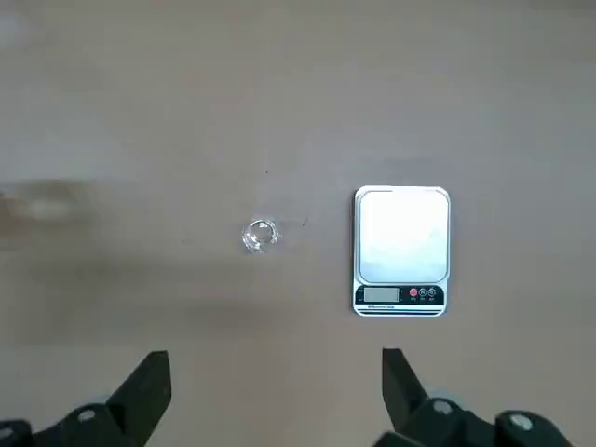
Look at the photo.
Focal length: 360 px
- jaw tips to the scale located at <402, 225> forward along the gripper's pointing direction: 39.4 cm.
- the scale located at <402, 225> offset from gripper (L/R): Right: 16.4 cm.
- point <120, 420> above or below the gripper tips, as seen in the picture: Below.
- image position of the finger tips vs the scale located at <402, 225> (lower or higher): Lower.
